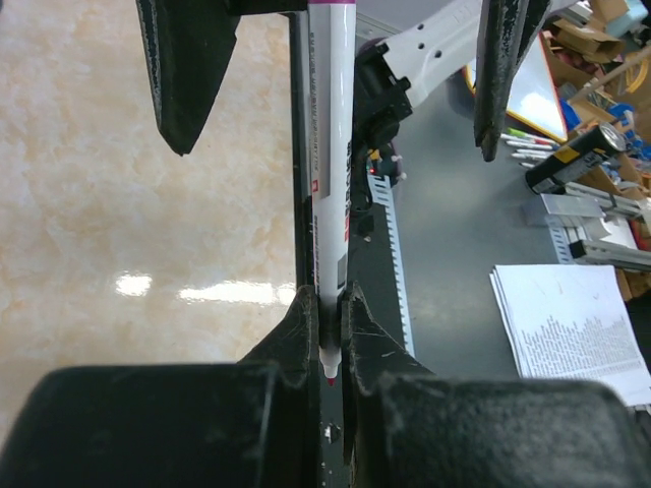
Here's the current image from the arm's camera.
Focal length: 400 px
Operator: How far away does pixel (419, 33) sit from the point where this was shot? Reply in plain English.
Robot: The depth is 40.3 cm.
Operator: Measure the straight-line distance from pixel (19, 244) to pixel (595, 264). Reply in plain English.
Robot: About 84.3 cm.
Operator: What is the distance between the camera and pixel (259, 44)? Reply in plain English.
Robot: Pixel (259, 44) sits about 56.8 cm away.
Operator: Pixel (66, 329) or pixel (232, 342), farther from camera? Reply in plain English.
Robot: Pixel (232, 342) lies farther out.
